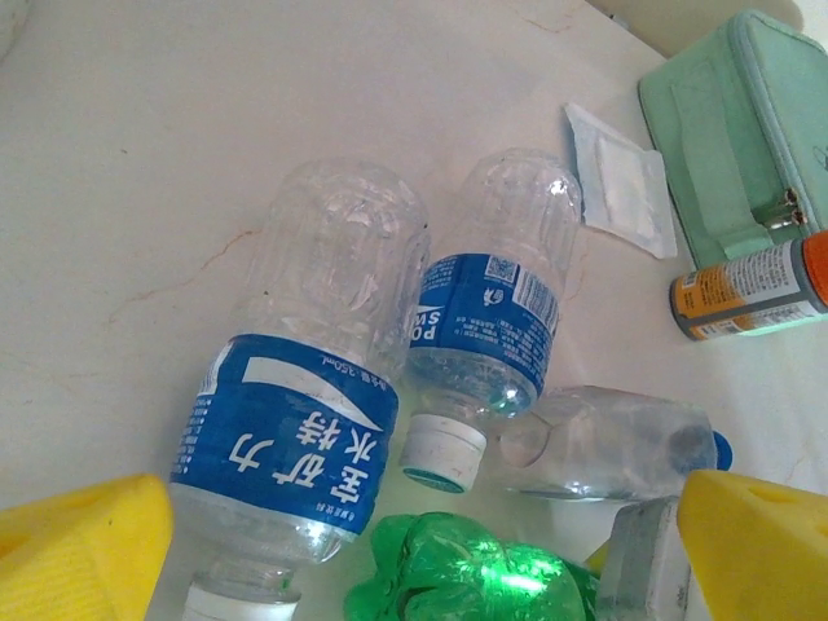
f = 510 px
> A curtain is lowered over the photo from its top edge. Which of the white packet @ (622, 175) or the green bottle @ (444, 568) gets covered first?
the white packet
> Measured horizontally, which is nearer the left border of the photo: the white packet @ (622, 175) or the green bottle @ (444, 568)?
the green bottle
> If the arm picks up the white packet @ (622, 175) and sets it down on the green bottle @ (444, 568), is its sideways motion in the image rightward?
no
